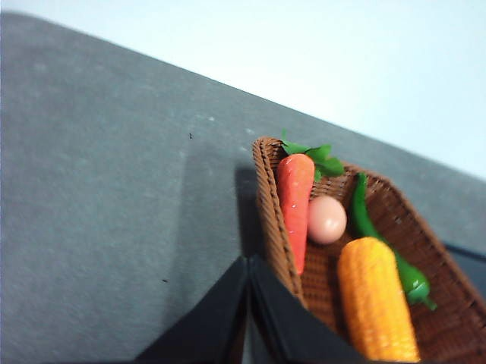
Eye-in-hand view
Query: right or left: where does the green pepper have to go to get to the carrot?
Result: Left.
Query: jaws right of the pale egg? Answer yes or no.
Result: No.
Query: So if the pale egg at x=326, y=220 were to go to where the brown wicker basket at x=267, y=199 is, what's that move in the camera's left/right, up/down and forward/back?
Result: Left by 0.060 m, up by 0.023 m and back by 0.046 m.
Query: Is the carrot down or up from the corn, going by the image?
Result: Up.
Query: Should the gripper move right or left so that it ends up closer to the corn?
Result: Right.
